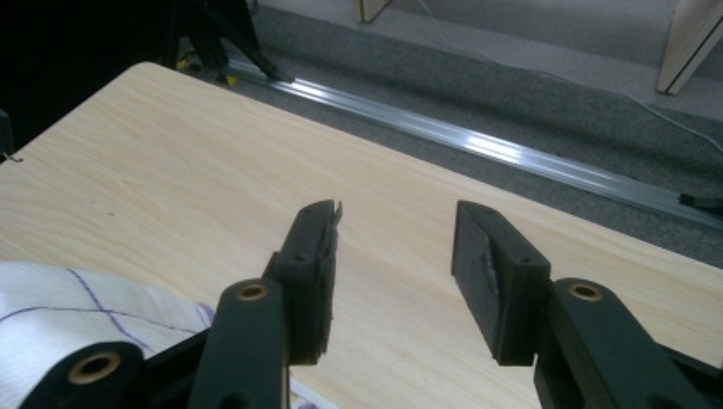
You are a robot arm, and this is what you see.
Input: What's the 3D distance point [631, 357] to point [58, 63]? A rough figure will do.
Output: 136 cm
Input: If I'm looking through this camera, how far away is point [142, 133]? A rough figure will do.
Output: I'd say 45 cm.
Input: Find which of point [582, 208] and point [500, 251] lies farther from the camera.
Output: Probably point [582, 208].
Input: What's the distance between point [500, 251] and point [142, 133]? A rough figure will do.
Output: Roughly 49 cm in a straight line.
